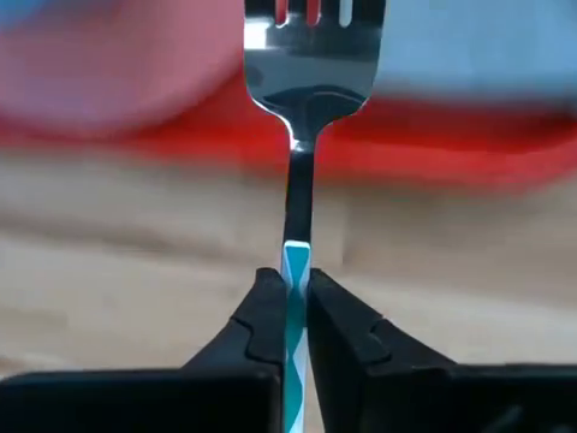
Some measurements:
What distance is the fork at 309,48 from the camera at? 0.097 meters
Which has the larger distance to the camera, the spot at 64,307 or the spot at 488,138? the spot at 64,307
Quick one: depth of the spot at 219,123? 0.204 meters
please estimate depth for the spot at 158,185 0.219 meters
